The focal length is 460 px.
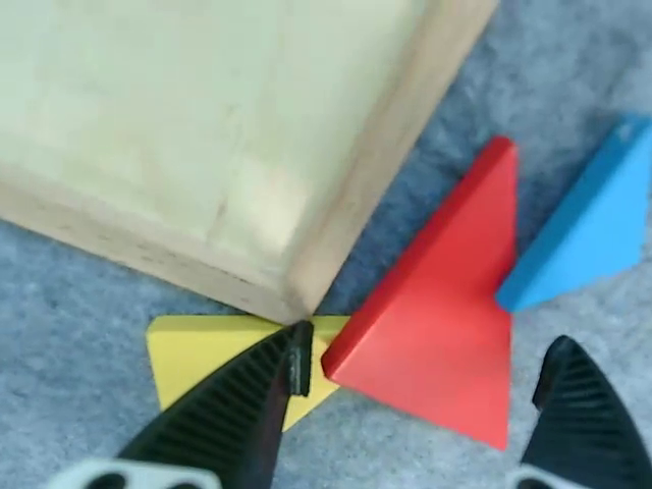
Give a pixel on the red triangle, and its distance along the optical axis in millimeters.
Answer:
(438,336), 108 millimeters

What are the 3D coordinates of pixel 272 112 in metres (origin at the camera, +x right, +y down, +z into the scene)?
(-0.013, -0.027, 0.095)

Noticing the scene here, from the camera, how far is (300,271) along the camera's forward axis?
0.109 metres

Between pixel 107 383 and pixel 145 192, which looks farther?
pixel 107 383

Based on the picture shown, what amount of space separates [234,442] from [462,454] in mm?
92

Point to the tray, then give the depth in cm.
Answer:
(403, 152), 9.2 cm

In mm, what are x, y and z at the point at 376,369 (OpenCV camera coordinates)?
(9, 29, 108)

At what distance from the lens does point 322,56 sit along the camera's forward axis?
3.51 inches

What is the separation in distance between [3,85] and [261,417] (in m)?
0.086

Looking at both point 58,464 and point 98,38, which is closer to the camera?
point 98,38

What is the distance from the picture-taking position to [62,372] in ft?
0.450

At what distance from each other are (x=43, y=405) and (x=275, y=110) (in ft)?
0.401

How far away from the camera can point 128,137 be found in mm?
99

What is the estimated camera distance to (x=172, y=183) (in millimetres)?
104

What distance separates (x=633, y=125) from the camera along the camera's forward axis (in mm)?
91

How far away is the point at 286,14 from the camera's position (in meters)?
0.086

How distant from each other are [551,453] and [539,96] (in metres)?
0.067

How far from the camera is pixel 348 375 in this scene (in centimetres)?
10.7

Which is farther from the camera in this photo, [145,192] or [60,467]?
[60,467]
